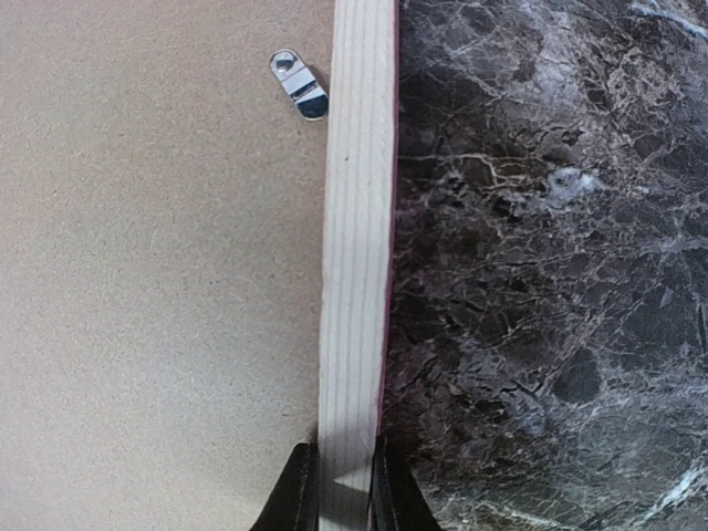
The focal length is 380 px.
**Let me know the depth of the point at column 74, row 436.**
11.8 centimetres

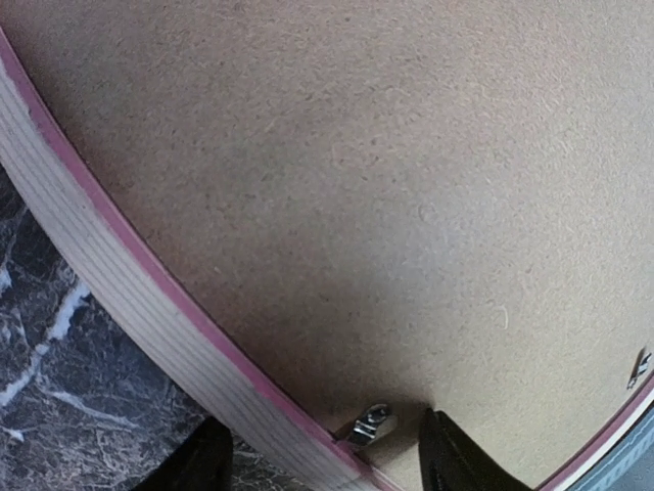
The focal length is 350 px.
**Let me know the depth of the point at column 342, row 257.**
8.5 centimetres

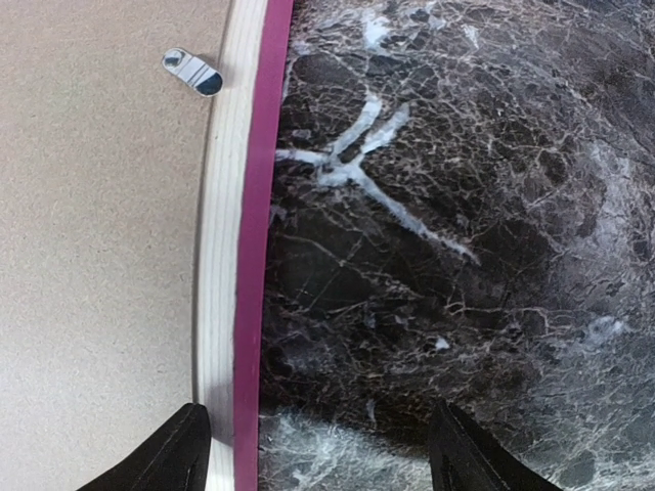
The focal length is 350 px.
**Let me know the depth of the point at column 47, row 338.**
11.5 centimetres

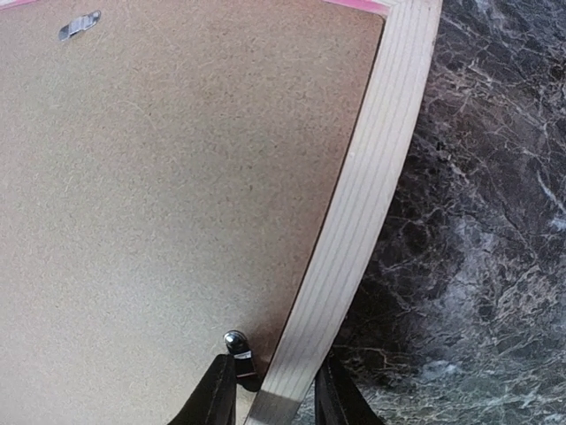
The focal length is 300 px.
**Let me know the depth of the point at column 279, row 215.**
9.2 centimetres

